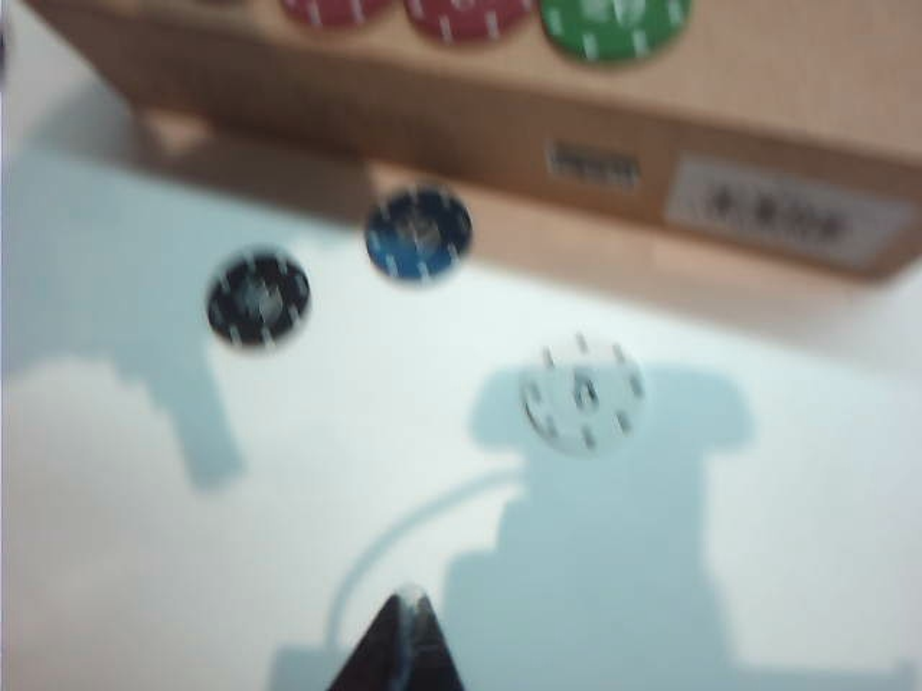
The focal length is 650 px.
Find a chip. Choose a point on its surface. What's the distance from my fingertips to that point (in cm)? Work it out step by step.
Where the fingertips would meet: at (408, 598), depth ≈ 9.6 cm
Chip: at (597, 29), depth ≈ 16.8 cm
Forward = object depth - fingertip depth = 16.8 - 9.6 = 7.2 cm
Right of the fingertips ≈ 4.2 cm
Down from the fingertips ≈ -11.8 cm
Distance = sqrt(forward^2 + right^2 + down^2) = sqrt(7.2^2 + 4.2^2 + (-11.8)^2) = 14.4 cm
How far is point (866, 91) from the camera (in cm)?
15.5
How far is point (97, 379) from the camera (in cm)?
24.4
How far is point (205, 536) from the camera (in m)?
0.223
